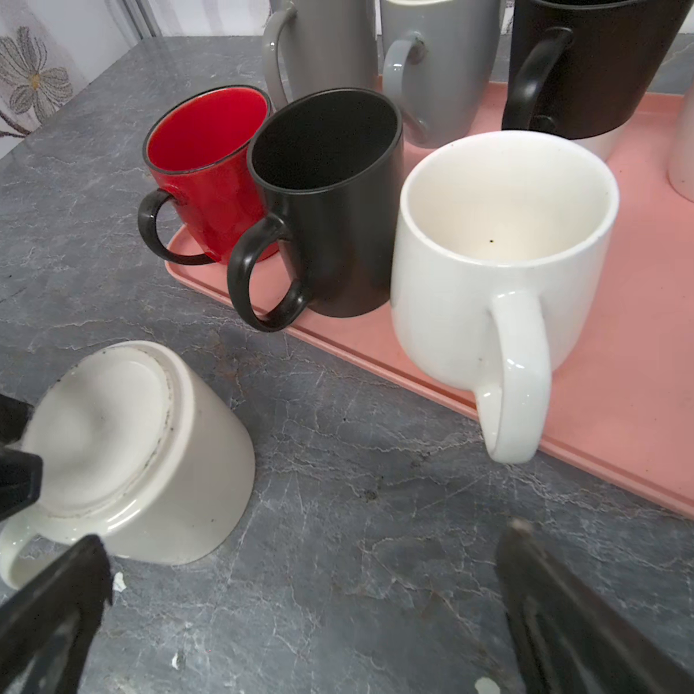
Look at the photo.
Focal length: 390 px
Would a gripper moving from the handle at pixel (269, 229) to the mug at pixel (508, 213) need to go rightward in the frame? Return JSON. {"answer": "yes"}
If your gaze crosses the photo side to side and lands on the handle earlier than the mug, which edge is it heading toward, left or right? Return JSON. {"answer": "right"}
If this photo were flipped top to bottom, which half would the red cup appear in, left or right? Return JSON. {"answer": "left"}
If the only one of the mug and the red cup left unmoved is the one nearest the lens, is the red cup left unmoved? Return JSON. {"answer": "no"}
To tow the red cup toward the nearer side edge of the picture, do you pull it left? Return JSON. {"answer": "yes"}
